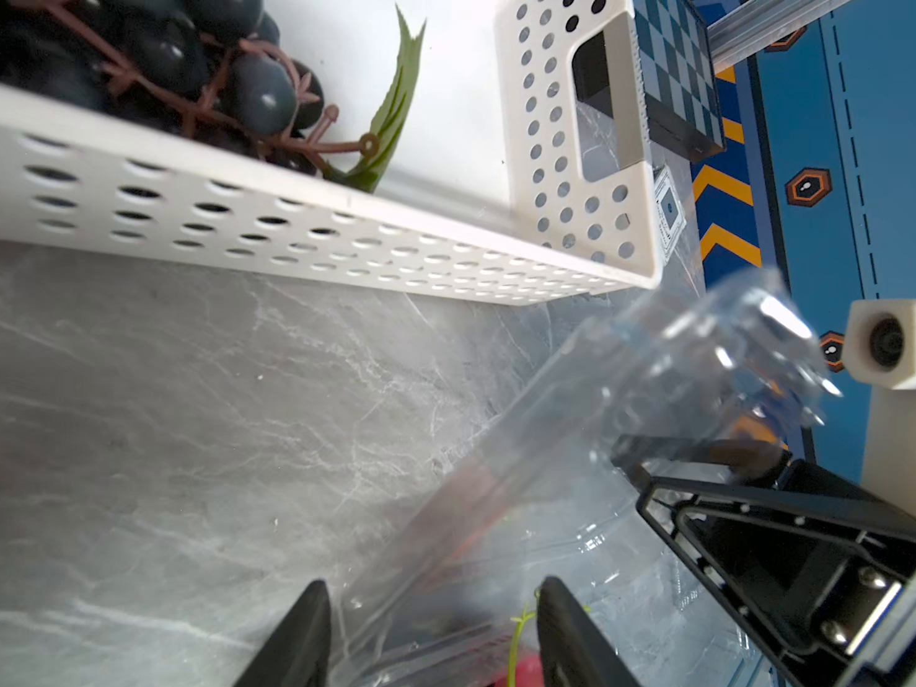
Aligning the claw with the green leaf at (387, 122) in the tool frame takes 0.02 meters to the left and 0.09 meters up.
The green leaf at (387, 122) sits 0.14 meters from the gripper's fingertips.
